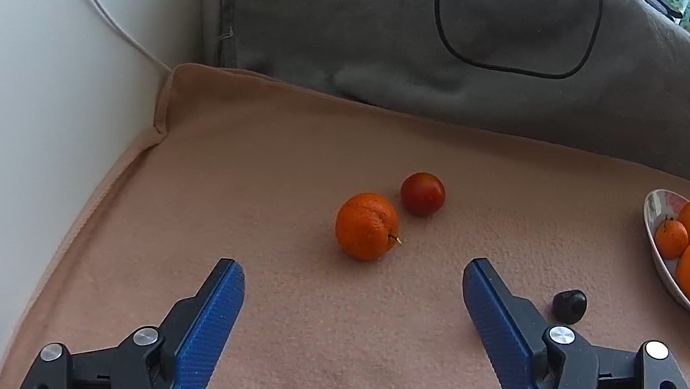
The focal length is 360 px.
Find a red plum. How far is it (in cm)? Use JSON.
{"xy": [423, 194], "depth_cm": 24.3}
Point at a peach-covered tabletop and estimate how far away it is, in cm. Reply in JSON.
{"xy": [303, 364], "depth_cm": 16.0}
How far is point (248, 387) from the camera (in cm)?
14.5
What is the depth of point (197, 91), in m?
0.280
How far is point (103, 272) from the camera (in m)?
0.170
